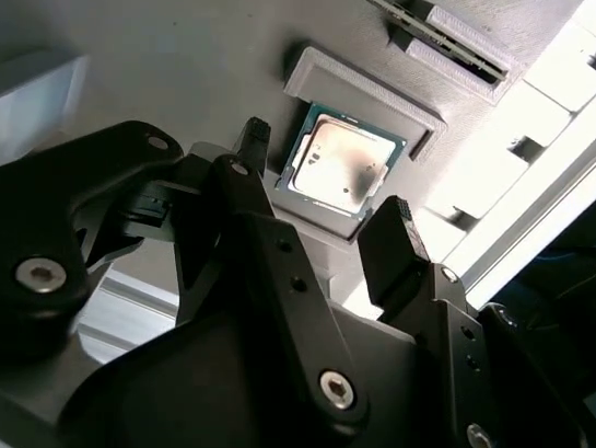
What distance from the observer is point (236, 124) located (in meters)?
0.17

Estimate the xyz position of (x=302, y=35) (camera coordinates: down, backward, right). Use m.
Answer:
(-0.065, -0.148, 0.002)

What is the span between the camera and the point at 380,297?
0.14 metres

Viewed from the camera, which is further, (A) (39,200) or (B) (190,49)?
(B) (190,49)

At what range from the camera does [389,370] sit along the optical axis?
0.275ft

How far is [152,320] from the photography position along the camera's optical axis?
0.23 metres

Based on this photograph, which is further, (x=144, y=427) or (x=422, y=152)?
(x=422, y=152)

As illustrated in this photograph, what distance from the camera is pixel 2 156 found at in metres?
0.13

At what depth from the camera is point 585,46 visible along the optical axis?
0.512 feet

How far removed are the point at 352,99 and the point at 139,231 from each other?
8.7 cm

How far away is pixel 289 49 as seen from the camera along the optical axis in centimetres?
15.1

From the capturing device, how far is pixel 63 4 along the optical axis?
145 millimetres

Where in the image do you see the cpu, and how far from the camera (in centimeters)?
(340, 165), 15.9 centimeters

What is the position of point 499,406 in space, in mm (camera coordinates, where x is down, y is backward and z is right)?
(35, -82, 38)

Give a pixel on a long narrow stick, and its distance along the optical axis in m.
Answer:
(418,25), 0.120 m

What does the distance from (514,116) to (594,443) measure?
4.84 inches

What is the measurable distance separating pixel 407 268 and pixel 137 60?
0.386 feet

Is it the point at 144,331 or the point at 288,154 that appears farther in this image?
the point at 144,331

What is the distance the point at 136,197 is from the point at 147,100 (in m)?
0.07
